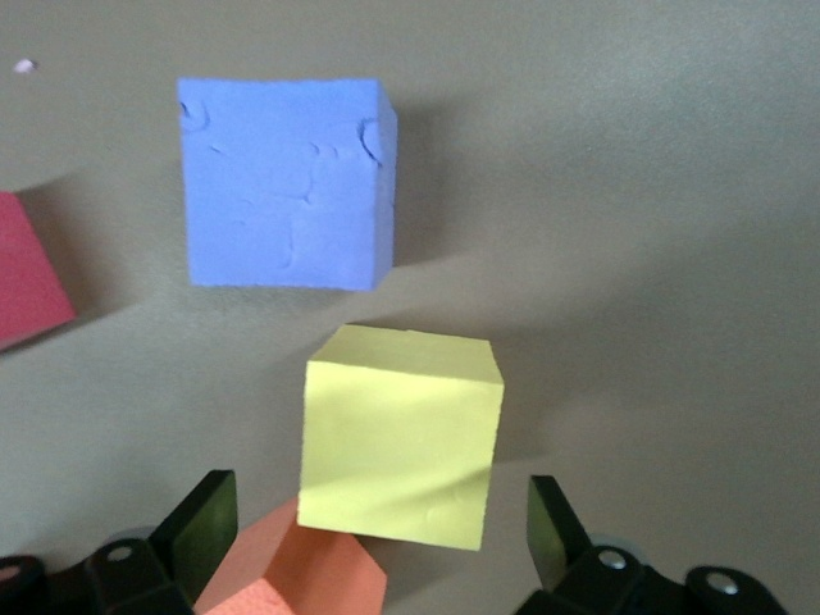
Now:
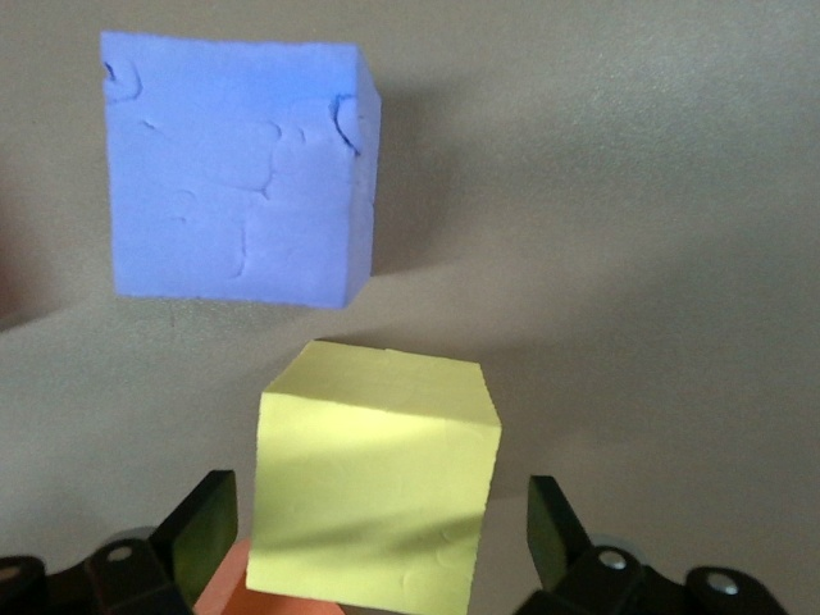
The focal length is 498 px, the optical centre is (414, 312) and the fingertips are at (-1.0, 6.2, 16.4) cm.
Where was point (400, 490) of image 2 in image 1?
[421, 439]
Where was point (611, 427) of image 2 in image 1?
[609, 394]
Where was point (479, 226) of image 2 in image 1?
[485, 221]
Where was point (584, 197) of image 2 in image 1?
[576, 193]
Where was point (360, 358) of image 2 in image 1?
[386, 336]
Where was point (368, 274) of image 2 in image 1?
[390, 265]
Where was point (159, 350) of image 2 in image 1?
[214, 337]
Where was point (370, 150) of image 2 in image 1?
[390, 161]
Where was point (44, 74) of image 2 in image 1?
[117, 109]
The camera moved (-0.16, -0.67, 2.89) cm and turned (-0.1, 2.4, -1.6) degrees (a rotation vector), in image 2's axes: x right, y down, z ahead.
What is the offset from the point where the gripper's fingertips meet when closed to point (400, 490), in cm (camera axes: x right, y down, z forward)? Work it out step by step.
Match in image 1: (421, 439)
Lens distortion: small
With the camera's turn undone = (421, 439) rotated by (0.1, -2.4, 1.6) degrees = (397, 438)
Parallax in y = 438 - 490 = -52 px
Pixels from centre = 438 - 312 = 126 px
Depth = (focal length * move down - pixels from centre * move ahead) / parallax = (498 * (-0.67) - 126 * 2.89) / (-52) = (-333.66 - 364.14) / (-52) = -697.8 / (-52) = 13.4 cm
Right of the camera = (x - centre x) * depth / focal length = (400 - 414) * 13.4 / 498 = -0.4 cm
Down from the camera = (y - centre y) * depth / focal length = (490 - 312) * 13.4 / 498 = 4.8 cm
From the fingertips = (right, down, depth) - fingertips = (-0.4, 4.8, 13.4) - (-1.0, 6.2, 16.4) = (0.6, -1.4, -3.0) cm
Is that point where the fingertips would close? maybe
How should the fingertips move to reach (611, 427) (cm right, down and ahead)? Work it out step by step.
Match in image 1: (609, 394)
Lens distortion: small
With the camera's turn undone = (609, 394) rotated by (0.1, -2.4, 1.6) degrees = (583, 397)
Parallax in y = 397 - 427 = -30 px
Pixels from centre = 397 - 312 = 85 px
Depth = (focal length * move down - pixels from centre * move ahead) / parallax = (498 * (-0.67) - 85 * 2.89) / (-30) = (-333.66 - 245.65) / (-30) = -579.31 / (-30) = 19.3 cm
Right of the camera = (x - centre x) * depth / focal length = (611 - 414) * 19.3 / 498 = 7.6 cm
Down from the camera = (y - centre y) * depth / focal length = (427 - 312) * 19.3 / 498 = 4.5 cm
From the fingertips = (right, down, depth) - fingertips = (7.6, 4.5, 19.3) - (-1.0, 6.2, 16.4) = (8.6, -1.7, 2.9) cm
Is that point where the fingertips would close? no
